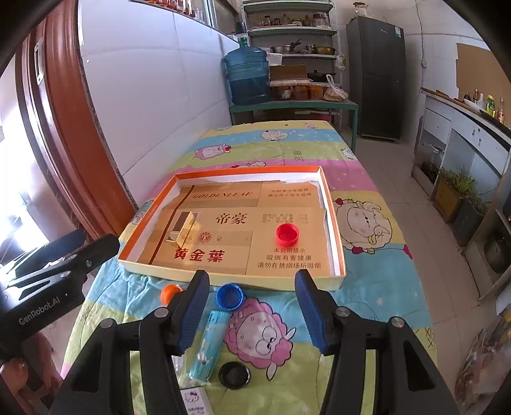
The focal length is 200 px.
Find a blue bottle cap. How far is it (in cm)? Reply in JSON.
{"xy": [229, 296], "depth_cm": 21.0}
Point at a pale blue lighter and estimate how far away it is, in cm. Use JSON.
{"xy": [207, 344], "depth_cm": 16.7}
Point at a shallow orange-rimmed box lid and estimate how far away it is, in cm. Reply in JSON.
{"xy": [298, 210], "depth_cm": 29.6}
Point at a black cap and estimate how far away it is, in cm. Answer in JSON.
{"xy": [233, 374], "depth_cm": 14.7}
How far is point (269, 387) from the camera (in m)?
0.136
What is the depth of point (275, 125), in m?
0.672
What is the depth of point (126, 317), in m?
0.199
